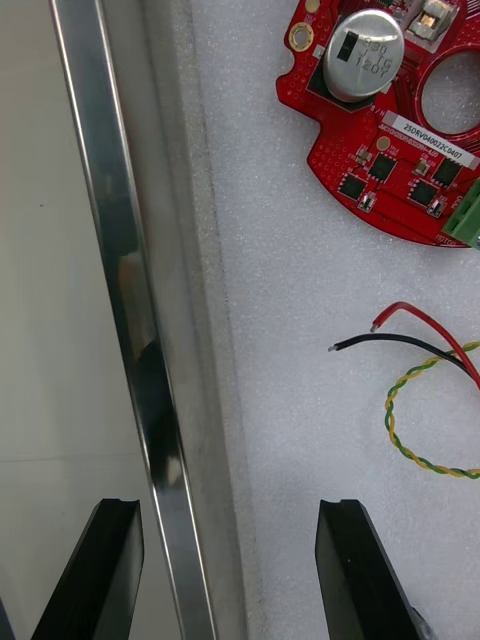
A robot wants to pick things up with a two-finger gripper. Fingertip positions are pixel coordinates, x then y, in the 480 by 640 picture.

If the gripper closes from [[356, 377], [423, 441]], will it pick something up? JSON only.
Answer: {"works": false, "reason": "slips"}

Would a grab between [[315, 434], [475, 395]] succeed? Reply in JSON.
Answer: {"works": true}

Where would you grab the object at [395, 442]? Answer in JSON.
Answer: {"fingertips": [[328, 432], [460, 402]]}

